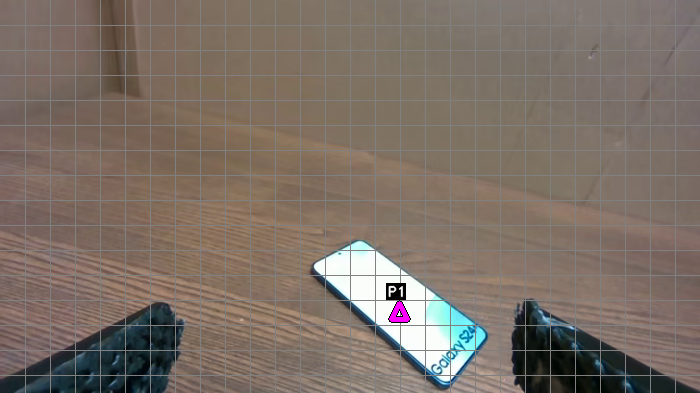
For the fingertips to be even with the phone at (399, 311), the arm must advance 16.5 cm.
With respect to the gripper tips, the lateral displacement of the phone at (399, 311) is 4.3 cm to the right.
